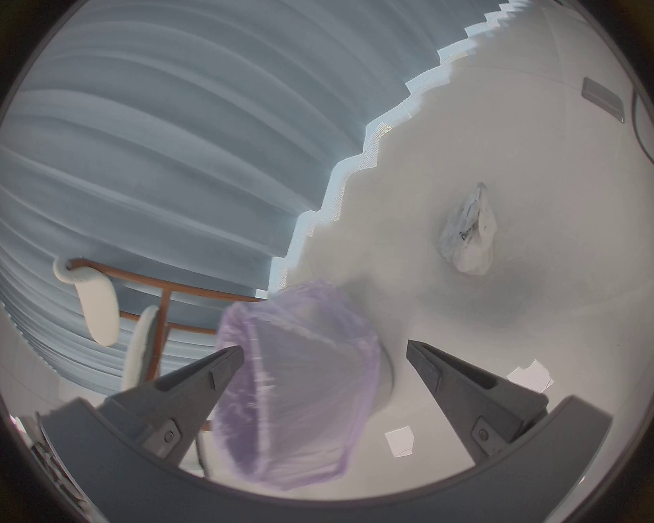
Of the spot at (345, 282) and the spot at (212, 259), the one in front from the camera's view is the spot at (345, 282).
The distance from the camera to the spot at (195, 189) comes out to 41.8 centimetres.
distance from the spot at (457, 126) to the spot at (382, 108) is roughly 23.6 centimetres
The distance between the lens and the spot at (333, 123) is 39.0 centimetres.
